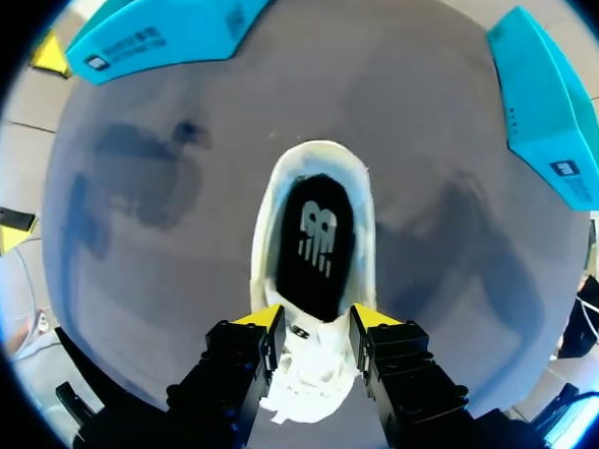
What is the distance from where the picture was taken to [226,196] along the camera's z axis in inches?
8.32

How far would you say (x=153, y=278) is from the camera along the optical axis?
22.3 centimetres

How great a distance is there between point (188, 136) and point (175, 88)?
3.42 inches

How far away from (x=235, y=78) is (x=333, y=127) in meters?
0.133

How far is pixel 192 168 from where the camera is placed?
211 millimetres

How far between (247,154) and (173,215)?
0.110 m

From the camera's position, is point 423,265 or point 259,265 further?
point 423,265

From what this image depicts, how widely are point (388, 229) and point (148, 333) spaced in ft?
1.168

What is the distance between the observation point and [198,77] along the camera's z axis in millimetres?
204

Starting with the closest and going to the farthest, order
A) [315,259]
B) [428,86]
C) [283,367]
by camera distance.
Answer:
1. [283,367]
2. [315,259]
3. [428,86]

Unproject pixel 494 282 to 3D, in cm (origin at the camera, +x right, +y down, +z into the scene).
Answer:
(27.7, 8.5, 20.3)

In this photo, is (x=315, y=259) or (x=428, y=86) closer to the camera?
(x=315, y=259)

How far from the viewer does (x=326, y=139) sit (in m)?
0.203

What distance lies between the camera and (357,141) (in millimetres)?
202

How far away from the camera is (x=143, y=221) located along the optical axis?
21.9 centimetres

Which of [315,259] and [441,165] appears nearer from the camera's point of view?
[315,259]

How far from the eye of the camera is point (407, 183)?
0.202 meters

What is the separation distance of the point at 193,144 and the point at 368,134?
0.629ft

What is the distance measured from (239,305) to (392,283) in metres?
0.168

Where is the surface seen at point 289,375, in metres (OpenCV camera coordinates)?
(-0.010, 0.107, 0.125)

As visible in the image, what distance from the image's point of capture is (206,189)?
21.2 cm

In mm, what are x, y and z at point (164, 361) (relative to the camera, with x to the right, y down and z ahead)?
(-216, 208, 232)

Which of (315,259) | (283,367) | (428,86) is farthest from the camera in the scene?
(428,86)
